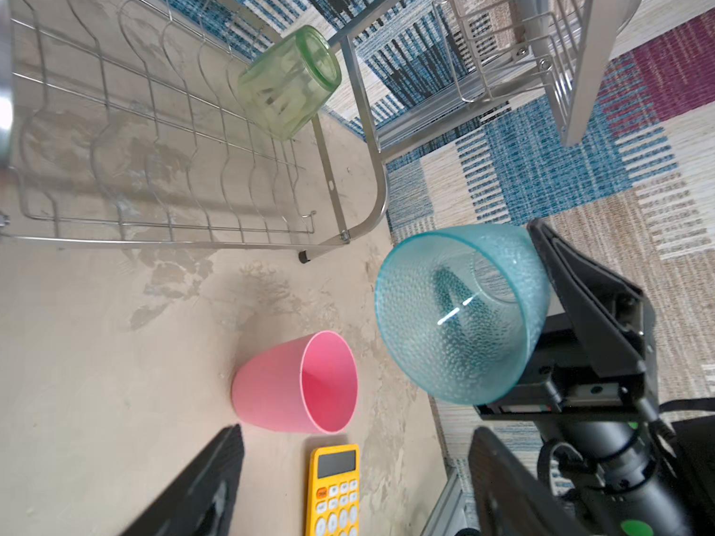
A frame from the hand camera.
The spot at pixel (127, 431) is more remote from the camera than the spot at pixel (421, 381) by 0.057 m.
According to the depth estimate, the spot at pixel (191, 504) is 0.068 m from the camera.
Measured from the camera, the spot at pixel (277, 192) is 0.434 m away.
